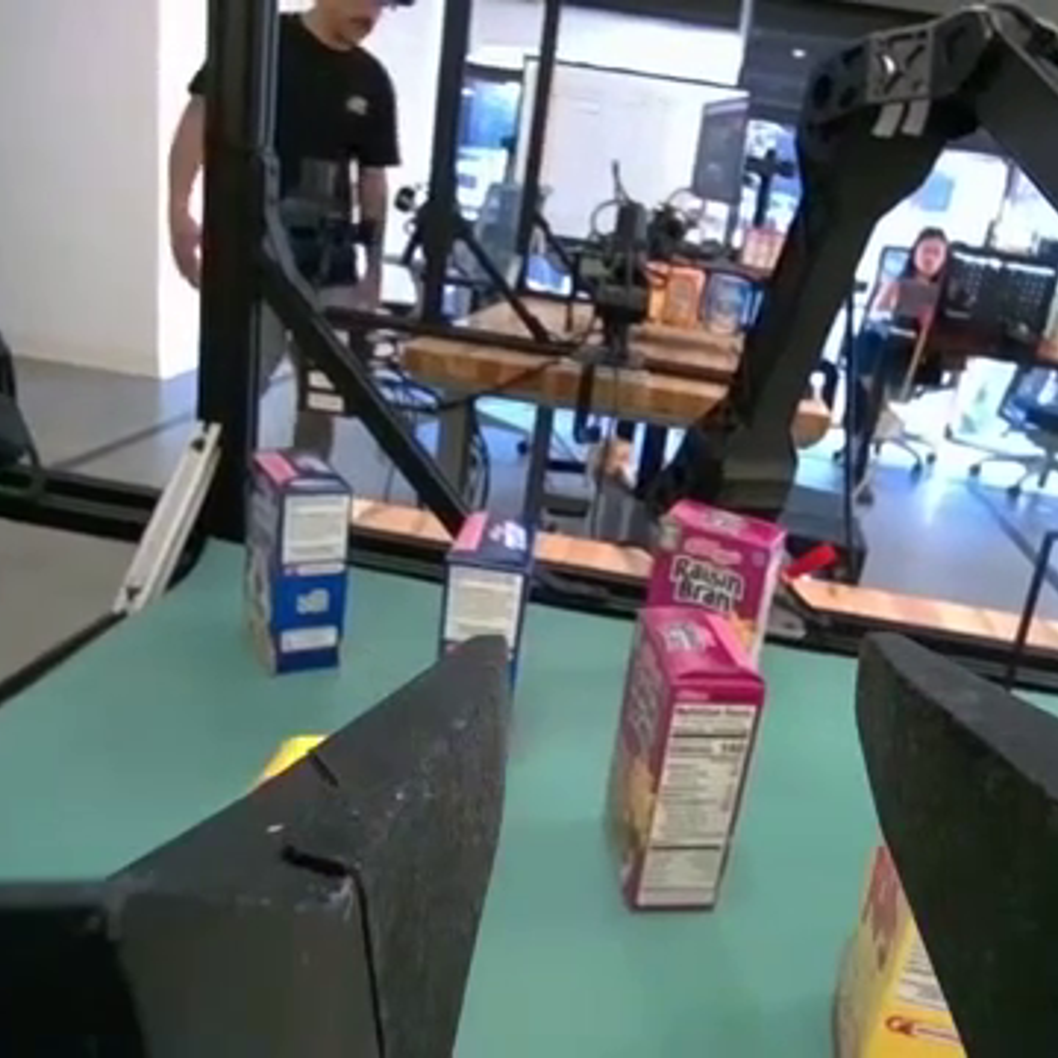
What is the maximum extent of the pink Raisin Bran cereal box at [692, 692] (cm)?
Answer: 13.7 cm
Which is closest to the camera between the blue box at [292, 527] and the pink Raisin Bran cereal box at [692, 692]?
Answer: the pink Raisin Bran cereal box
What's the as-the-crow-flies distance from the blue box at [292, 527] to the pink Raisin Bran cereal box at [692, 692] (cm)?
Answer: 28.5 cm
